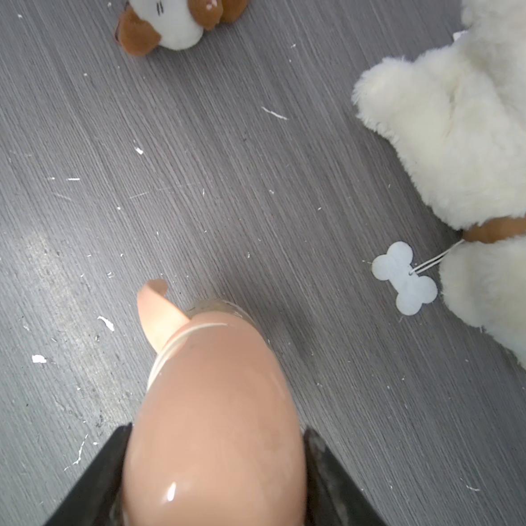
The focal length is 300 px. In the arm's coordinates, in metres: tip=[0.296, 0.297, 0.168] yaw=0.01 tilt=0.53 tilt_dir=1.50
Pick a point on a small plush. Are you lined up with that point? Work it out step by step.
Small plush: pixel (512, 120)
Where the gripper would land: (228, 442)
Error right in the picture ≈ 0.163 m
Error up in the picture ≈ 0.136 m
Picture right, in the arm's axes = (cos(yaw), sin(yaw)) = (cos(0.01), sin(0.01)) = (1.000, 0.010)
Picture up, in the arm's axes = (-sin(yaw), cos(yaw)) = (-0.010, 1.000)
Move = error right · picture right + error up · picture up = 0.163 · (1.000, 0.010) + 0.136 · (-0.010, 1.000) = (0.162, 0.138) m
New position = tip + move = (0.296, 0.297) + (0.162, 0.138) = (0.458, 0.435) m
Distance to move = √(0.162² + 0.138²) = 0.213 m
Lined up (within 0.02 m)? 0.213 ≥ 0.02, so no
